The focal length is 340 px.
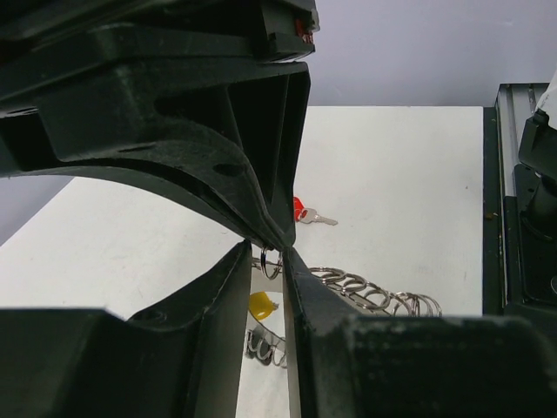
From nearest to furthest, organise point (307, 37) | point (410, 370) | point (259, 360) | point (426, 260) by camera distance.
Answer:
1. point (410, 370)
2. point (307, 37)
3. point (259, 360)
4. point (426, 260)

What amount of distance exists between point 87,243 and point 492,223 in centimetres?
55.9

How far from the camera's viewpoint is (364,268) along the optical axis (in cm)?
38.6

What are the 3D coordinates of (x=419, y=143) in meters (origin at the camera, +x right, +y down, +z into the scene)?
(0.215, -0.105, 0.516)

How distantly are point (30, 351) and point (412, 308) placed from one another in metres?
0.358

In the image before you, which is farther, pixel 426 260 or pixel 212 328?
pixel 426 260

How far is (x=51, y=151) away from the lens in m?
0.071

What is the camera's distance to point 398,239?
15.93 inches

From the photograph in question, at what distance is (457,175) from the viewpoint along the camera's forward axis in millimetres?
454

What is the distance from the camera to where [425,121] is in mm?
548

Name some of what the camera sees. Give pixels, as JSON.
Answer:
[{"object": "keyring", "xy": [375, 293]}]

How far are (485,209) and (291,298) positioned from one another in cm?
40.3

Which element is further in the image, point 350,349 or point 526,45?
point 526,45

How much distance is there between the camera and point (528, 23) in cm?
48.6

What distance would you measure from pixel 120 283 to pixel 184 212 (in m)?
0.135

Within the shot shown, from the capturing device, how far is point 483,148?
1.573ft

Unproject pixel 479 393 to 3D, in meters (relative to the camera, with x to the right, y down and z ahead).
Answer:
(0.018, 0.016, 0.029)

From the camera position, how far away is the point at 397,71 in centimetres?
60.2
